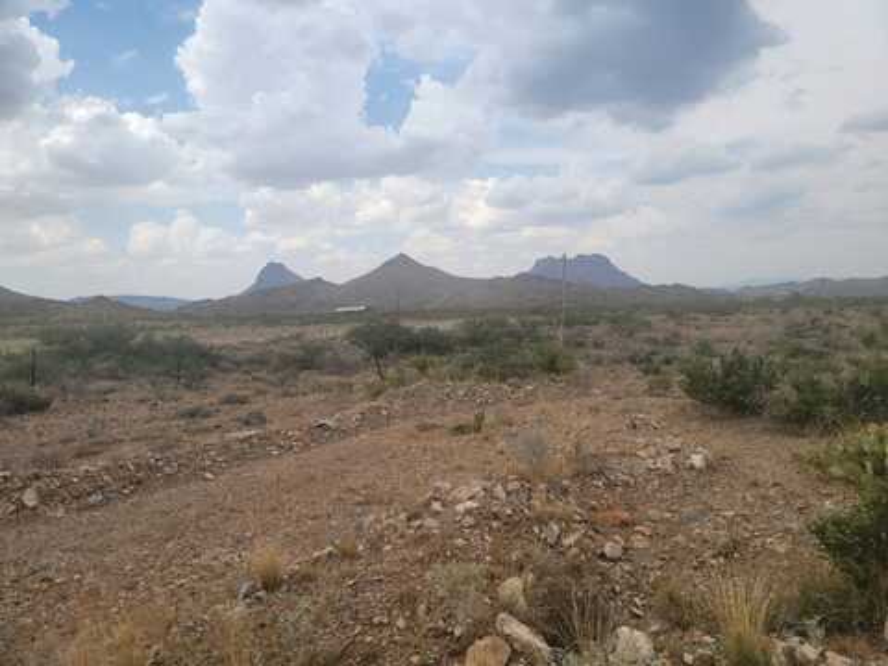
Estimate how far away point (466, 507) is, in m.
5.62
